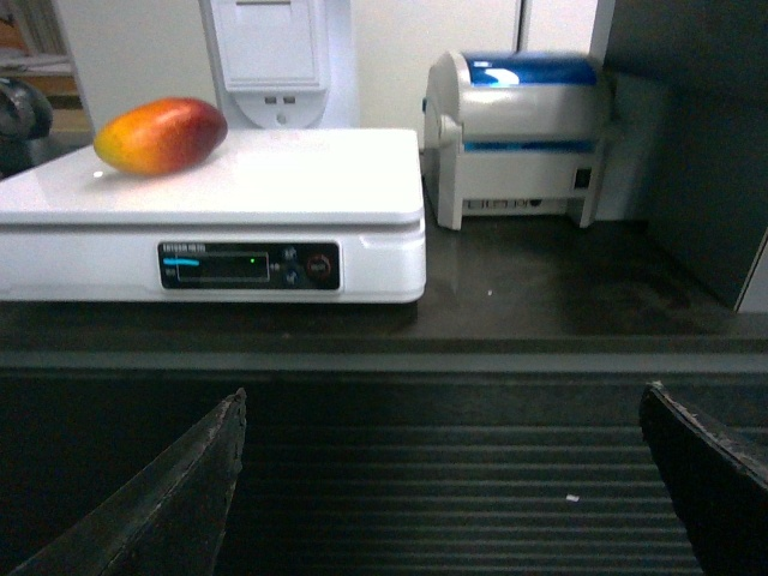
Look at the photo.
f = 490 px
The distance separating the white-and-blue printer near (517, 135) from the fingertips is 43 cm.
